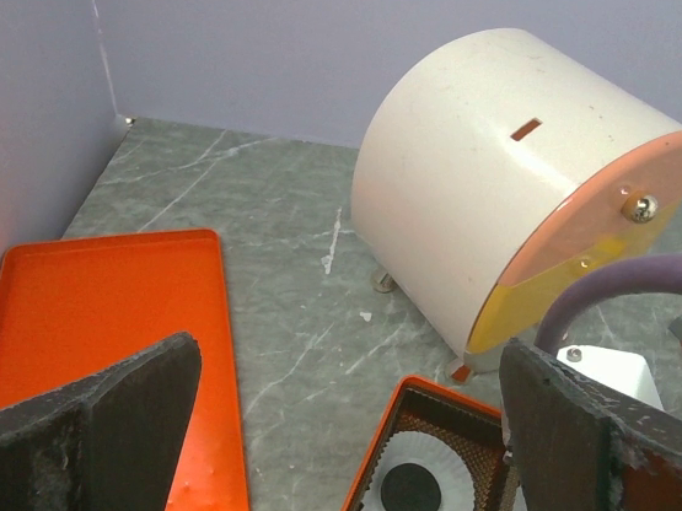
Query: how much distance between gripper fingers and the orange lid at (97,295)
Result: 43.8 cm
